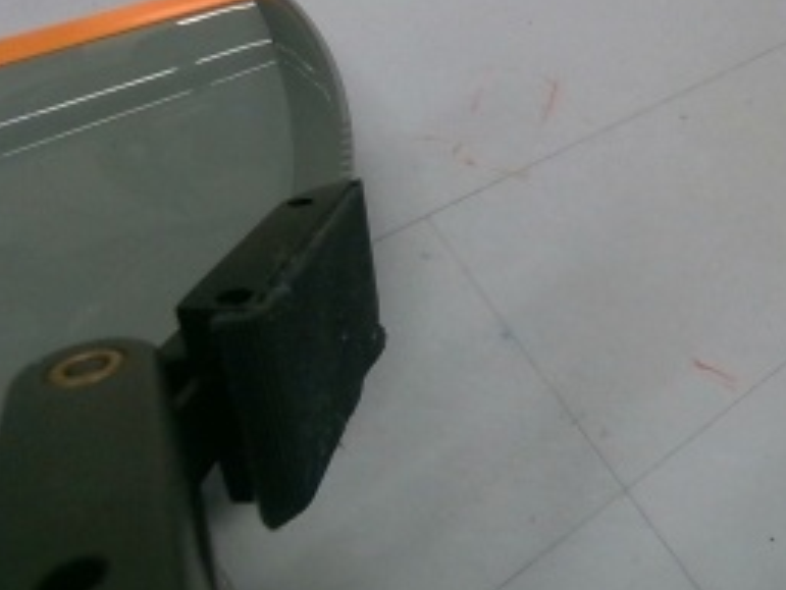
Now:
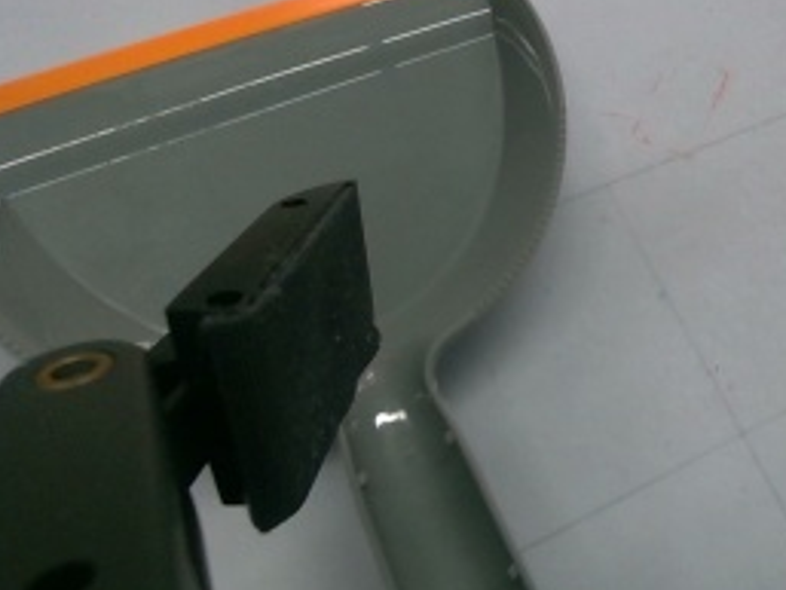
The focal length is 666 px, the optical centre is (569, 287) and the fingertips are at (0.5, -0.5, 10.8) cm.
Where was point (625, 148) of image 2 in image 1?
[446, 173]
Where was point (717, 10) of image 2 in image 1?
[537, 21]
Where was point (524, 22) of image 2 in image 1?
[307, 47]
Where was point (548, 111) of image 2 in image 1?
[337, 140]
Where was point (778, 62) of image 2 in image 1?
[610, 68]
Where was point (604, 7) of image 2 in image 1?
[408, 26]
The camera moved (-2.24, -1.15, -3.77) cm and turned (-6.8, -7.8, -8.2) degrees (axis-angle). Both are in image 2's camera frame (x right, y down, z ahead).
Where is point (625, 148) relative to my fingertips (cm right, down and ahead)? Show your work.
Match in image 1: (446, 173)
Lens distortion: small
Corrected for the turn = (446, 173) rotated by (6.8, 7.8, 8.2) degrees = (559, 82)
Parallax in x = 559 - 625 = -66 px
Pixels from centre = 559 - 569 = -10 px
Depth = (focal length * move right - pixels from centre * move ahead) / parallax = (666 * (-2.24) - (-10) * (-3.77)) / (-66) = (-1491.84 - 37.7) / (-66) = -1529.54 / (-66) = 23.2 cm
Right of the camera = (x - centre x) * depth / focal length = (625 - 569) * 23.2 / 666 = 2.0 cm
Down from the camera = (y - centre y) * depth / focal length = (148 - 287) * 23.2 / 666 = -4.8 cm
Offset = (right, down, depth) - fingertips = (2.0, -4.8, 23.2) - (0.5, -0.5, 10.8) = (1.5, -4.3, 12.4) cm
Would closing now pinch that exact spot? no
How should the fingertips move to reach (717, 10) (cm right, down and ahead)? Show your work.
Match in image 1: (537, 21)
Lens distortion: small
Corrected for the turn = (537, 21) rotated by (6.8, 7.8, 8.2) degrees = (675, -73)
Parallax in y = -73 - 10 = -83 px
Pixels from centre = -73 - 287 = -360 px
Depth = (focal length * move down - pixels from centre * move ahead) / parallax = (666 * (-1.15) - (-360) * (-3.77)) / (-83) = (-765.9 - 1357.2) / (-83) = -2123.1 / (-83) = 25.6 cm
Right of the camera = (x - centre x) * depth / focal length = (717 - 569) * 25.6 / 666 = 5.7 cm
Down from the camera = (y - centre y) * depth / focal length = (10 - 287) * 25.6 / 666 = -10.6 cm
Offset = (right, down, depth) - fingertips = (5.7, -10.6, 25.6) - (0.5, -0.5, 10.8) = (5.2, -10.1, 14.8) cm
Would closing now pinch that exact spot? no
